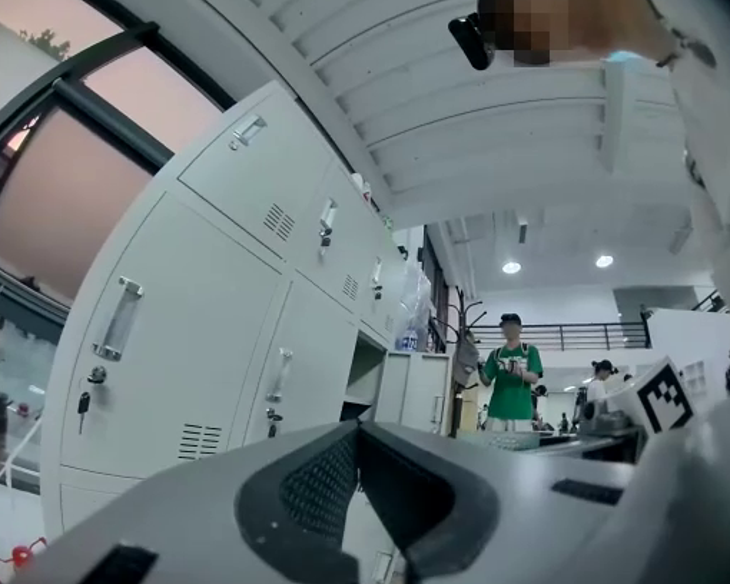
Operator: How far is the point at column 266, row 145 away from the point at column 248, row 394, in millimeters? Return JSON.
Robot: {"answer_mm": 527}
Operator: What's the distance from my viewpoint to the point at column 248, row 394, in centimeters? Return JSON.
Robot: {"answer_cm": 32.6}
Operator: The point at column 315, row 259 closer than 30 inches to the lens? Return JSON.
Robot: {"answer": true}
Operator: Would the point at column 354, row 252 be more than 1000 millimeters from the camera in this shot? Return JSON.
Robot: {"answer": false}
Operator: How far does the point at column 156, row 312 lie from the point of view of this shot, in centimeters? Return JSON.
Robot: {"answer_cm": 22.3}
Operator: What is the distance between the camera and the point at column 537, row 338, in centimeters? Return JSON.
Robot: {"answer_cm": 515.7}
